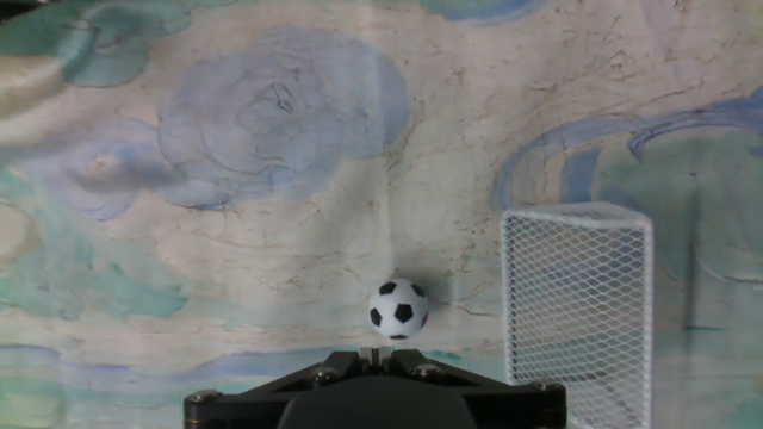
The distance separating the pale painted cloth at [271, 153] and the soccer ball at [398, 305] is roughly 117 millimeters.
